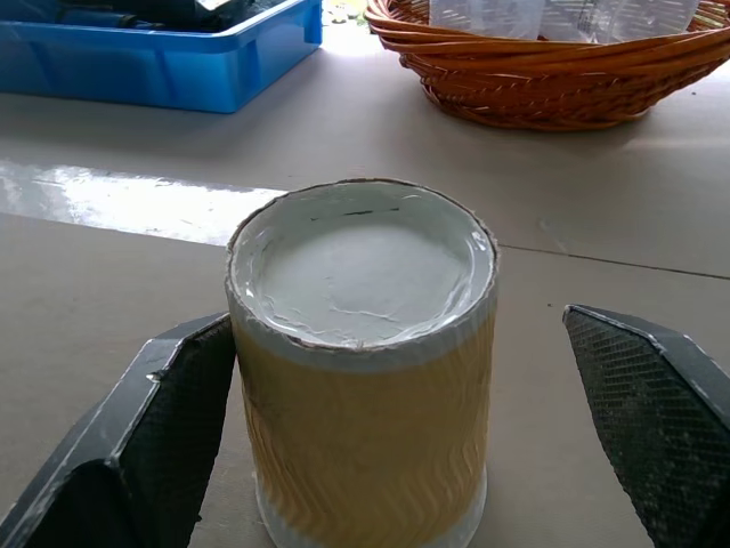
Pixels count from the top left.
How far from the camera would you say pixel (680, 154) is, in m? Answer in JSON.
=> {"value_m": 0.260}
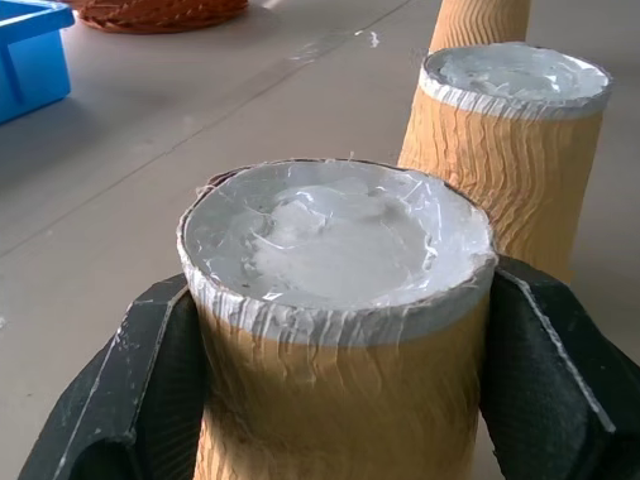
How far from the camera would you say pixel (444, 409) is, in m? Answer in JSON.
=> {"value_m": 0.077}
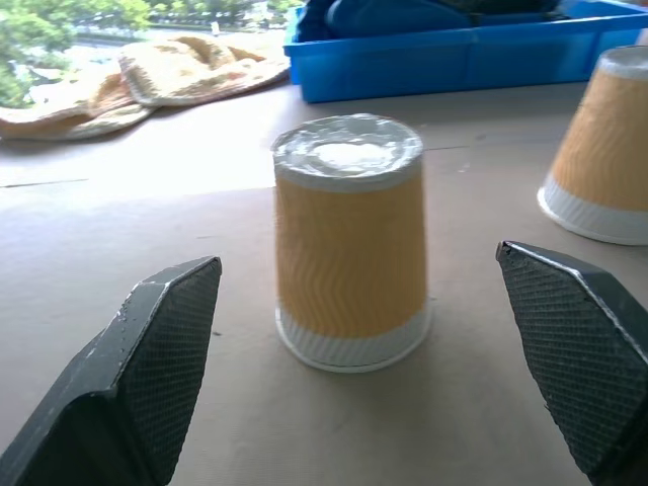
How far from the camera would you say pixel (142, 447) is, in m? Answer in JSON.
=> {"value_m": 0.063}
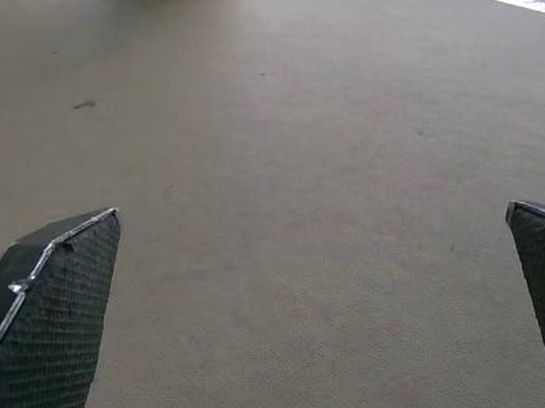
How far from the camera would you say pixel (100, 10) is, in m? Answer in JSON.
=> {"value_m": 0.281}
